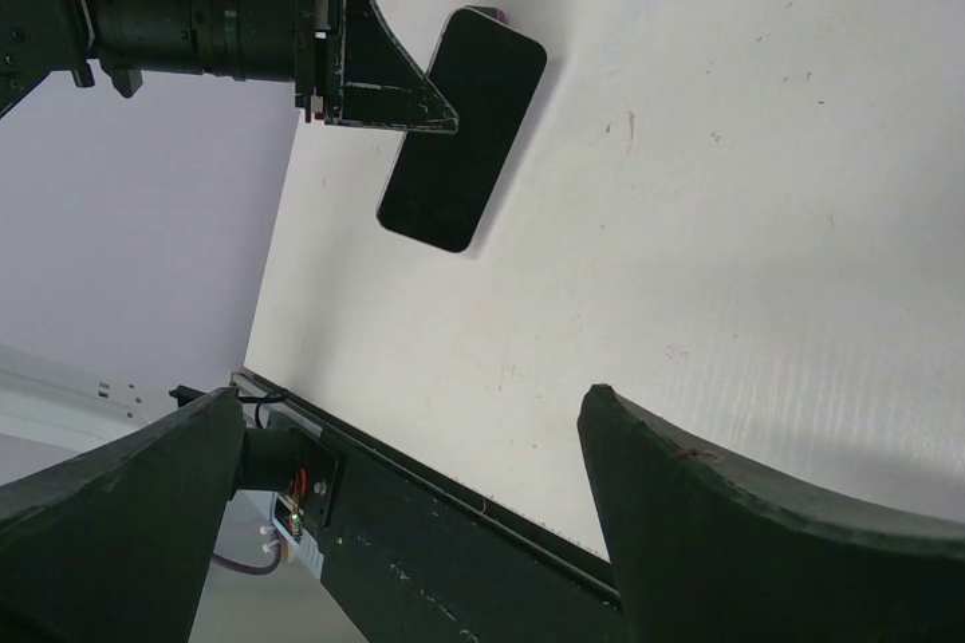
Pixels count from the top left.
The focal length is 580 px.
the phone depth value = 37.0 cm.
lateral correction for the phone = Right.
